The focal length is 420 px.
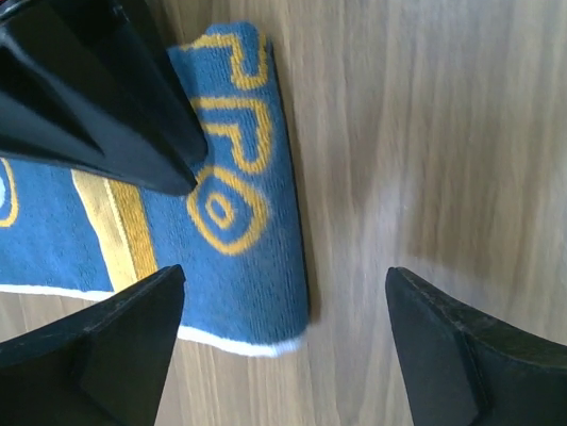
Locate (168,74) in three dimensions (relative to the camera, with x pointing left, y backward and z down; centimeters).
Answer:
(4.5, -16.6, -5.4)

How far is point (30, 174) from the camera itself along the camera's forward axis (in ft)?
0.82

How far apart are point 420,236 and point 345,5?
8.9cm

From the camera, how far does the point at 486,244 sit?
14.6 cm

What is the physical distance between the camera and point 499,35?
128mm

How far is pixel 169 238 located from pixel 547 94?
6.34 inches

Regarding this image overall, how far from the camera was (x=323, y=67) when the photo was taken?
0.521ft

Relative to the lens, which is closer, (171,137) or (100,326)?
(100,326)

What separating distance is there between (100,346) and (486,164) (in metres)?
0.13

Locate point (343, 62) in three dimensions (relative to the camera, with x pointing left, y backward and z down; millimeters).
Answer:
(-22, -155, -56)

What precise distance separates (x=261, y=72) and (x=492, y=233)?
103 millimetres

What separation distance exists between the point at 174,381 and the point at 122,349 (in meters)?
0.18

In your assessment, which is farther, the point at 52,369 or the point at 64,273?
the point at 64,273

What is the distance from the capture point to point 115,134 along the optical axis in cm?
14.3

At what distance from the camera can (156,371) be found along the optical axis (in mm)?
125

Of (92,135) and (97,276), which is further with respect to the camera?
(97,276)

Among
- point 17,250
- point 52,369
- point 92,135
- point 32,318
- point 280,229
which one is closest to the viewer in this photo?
point 52,369

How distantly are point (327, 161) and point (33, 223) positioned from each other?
0.20 meters

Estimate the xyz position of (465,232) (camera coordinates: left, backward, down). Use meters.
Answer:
(-0.066, -0.148, 0.007)

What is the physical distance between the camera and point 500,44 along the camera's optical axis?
0.13 meters

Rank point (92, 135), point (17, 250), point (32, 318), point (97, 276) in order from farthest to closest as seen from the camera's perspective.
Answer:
point (32, 318) > point (17, 250) > point (97, 276) > point (92, 135)

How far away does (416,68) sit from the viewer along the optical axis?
0.468ft

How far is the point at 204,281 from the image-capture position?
192 mm
